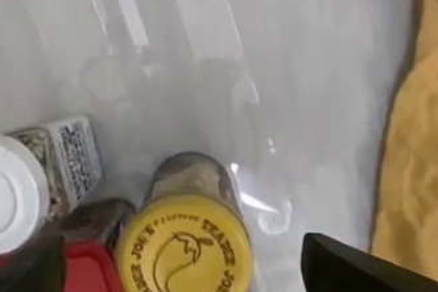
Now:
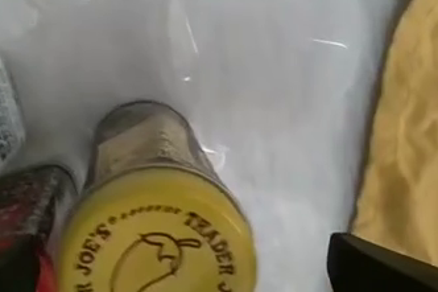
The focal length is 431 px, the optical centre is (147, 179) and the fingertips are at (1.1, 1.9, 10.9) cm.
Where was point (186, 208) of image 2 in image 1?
[203, 217]
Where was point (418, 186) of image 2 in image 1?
[424, 232]
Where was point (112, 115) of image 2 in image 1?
[166, 162]
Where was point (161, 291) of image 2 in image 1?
[186, 273]
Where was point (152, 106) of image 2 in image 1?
[197, 156]
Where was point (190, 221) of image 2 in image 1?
[205, 226]
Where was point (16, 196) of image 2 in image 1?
[92, 219]
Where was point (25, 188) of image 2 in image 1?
[99, 214]
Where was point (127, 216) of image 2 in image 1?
[165, 220]
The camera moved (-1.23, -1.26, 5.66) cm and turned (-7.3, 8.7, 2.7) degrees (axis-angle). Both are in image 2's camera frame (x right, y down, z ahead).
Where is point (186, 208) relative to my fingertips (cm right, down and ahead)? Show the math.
Match in image 1: (203, 217)
Lens distortion: small
Without the rotation = (203, 217) rotated by (7.3, -8.7, -2.7) degrees = (138, 161)
Disparity in x = 138 − 186 = -48 px
Pixels from centre = 138 − 147 = -9 px
Depth = (focal length × move right − pixels from centre × move ahead) / disparity = (431 × (-1.23) − (-9) × 5.66) / (-48) = (-530.13 − (-50.94)) / (-48) = -479.19 / (-48) = 10.0 cm
Right of the camera = (x − centre x) × depth / focal length = (186 − 147) × 10.0 / 431 = 0.9 cm
Down from the camera = (y − centre y) × depth / focal length = (208 − 179) × 10.0 / 431 = 0.7 cm
Offset = (right, down, depth) − fingertips = (0.9, 0.7, 10.0) − (1.1, 1.9, 10.9) = (-0.2, -1.2, -0.9) cm
Between the fingers? maybe
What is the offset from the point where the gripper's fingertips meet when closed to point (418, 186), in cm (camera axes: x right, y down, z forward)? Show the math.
Match in image 1: (424, 232)
Lens distortion: small
Without the rotation = (424, 232) rotated by (7.3, -8.7, -2.7) degrees = (339, 164)
Disparity in x = 339 − 418 = -79 px
Pixels from centre = 339 − 147 = 192 px
Depth = (focal length × move right − pixels from centre × move ahead) / disparity = (431 × (-1.23) − 192 × 5.66) / (-79) = (-530.13 − 1086.72) / (-79) = -1616.85 / (-79) = 20.5 cm
Right of the camera = (x − centre x) × depth / focal length = (418 − 147) × 20.5 / 431 = 12.9 cm
Down from the camera = (y − centre y) × depth / focal length = (186 − 179) × 20.5 / 431 = 0.3 cm
Offset = (right, down, depth) − fingertips = (12.9, 0.3, 20.5) − (1.1, 1.9, 10.9) = (11.8, -1.6, 9.6) cm
Between the fingers? no
